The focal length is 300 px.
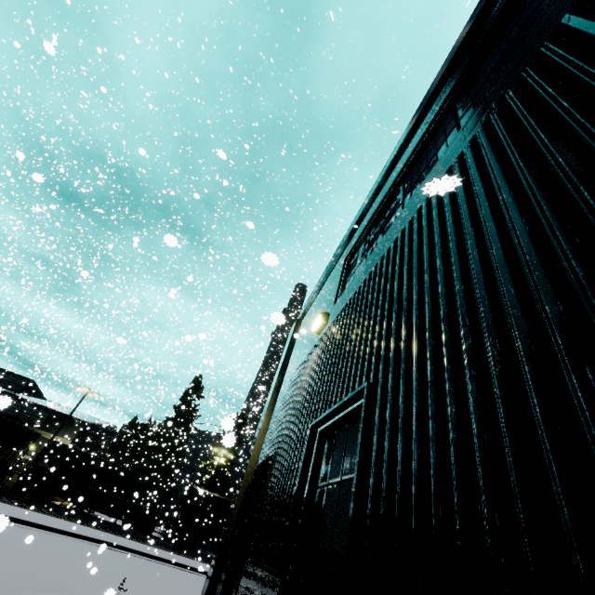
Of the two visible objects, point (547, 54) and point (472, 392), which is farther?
point (547, 54)

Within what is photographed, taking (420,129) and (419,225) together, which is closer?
(419,225)

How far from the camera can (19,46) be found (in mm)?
4719

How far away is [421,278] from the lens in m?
2.66

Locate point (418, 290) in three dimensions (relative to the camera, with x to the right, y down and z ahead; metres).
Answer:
(1.07, -0.06, 2.61)

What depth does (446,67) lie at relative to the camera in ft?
14.5

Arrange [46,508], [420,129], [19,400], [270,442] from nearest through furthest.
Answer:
1. [420,129]
2. [270,442]
3. [46,508]
4. [19,400]

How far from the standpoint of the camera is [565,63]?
1919mm

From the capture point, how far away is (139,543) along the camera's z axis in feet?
73.3

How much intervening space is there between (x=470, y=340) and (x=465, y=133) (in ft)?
8.02

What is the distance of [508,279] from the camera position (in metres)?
1.63

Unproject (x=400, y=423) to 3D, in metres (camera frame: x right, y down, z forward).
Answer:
(0.71, 0.87, 2.06)

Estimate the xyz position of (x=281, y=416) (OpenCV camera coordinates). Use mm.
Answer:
(-357, 2598, 6520)

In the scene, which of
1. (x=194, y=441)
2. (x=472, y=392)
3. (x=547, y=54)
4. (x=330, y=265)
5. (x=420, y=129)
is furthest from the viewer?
(x=194, y=441)

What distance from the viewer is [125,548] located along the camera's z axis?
1791 cm

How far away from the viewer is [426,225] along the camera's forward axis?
9.99 feet

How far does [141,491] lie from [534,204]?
3712 cm

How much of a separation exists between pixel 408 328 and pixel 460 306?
613 mm

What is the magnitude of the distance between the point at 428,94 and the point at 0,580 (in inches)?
551

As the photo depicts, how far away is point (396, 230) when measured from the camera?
13.0 feet

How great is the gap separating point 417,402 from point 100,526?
3317 cm

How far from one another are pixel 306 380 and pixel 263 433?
2859 mm

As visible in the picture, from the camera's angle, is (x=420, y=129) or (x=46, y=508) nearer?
(x=420, y=129)
